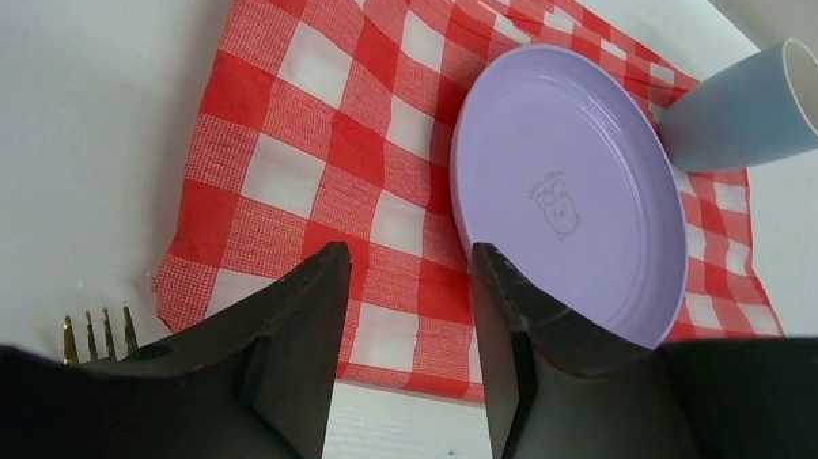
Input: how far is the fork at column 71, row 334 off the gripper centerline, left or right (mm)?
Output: Left by 123 mm
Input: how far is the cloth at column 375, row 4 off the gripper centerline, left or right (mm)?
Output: Left by 25 mm
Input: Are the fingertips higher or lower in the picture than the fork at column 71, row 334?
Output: Higher
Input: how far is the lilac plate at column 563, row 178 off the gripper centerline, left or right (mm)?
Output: Right by 87 mm
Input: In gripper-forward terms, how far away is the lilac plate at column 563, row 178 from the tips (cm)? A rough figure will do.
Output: About 14 cm
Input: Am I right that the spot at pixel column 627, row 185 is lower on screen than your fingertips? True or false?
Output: False
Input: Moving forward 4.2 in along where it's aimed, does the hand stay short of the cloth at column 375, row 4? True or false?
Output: True
